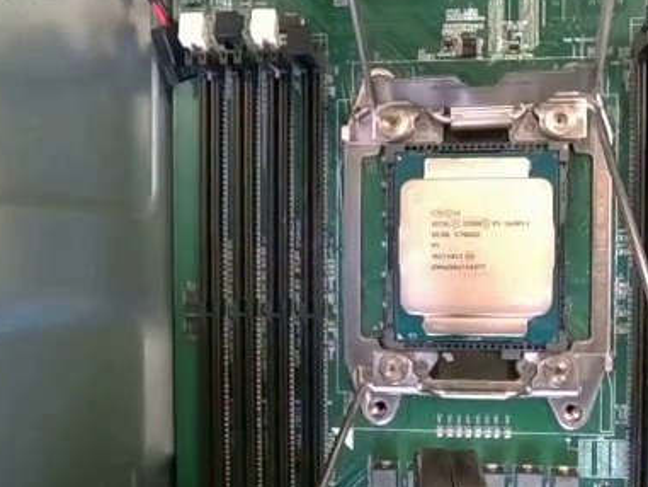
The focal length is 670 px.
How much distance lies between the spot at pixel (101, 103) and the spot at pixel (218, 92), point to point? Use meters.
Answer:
0.037 m
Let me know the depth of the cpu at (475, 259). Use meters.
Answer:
0.183 m
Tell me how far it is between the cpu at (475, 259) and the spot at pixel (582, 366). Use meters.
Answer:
0.043 m
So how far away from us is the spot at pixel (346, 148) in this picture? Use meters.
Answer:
0.198 m
